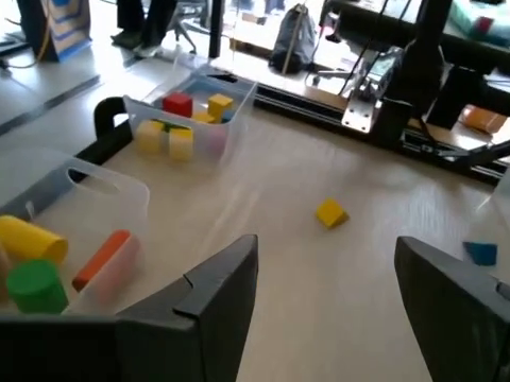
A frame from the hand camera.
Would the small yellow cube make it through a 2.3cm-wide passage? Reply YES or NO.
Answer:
NO.
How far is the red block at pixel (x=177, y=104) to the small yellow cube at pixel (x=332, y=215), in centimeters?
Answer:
25.8cm.
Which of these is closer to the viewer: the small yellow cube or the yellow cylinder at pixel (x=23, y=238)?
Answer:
The yellow cylinder.
